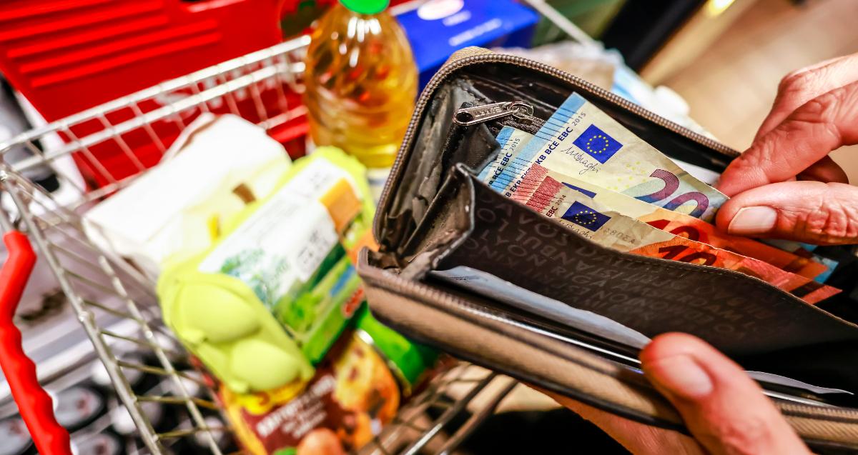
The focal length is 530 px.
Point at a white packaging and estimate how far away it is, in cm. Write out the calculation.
Pixel: (188, 193)
Opposite edges: (100, 248), (270, 138)
Span in pixels = sqrt((270 - 100)^2 + (248 - 138)^2) = 202 px
Physical span: about 16.0 cm
Distance = focal length * physical span / span in pixels = 530 * 16.0 / 202 = 42.0 cm
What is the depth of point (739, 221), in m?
0.28
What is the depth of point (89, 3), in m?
0.38
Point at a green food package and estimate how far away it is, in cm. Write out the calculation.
Pixel: (274, 278)
Opposite edges: (209, 368), (359, 163)
Span in pixels = sqrt((359 - 209)^2 + (368 - 163)^2) = 254 px
Physical span: about 18.9 cm
Distance = focal length * physical span / span in pixels = 530 * 18.9 / 254 = 39.4 cm
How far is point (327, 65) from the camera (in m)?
0.49
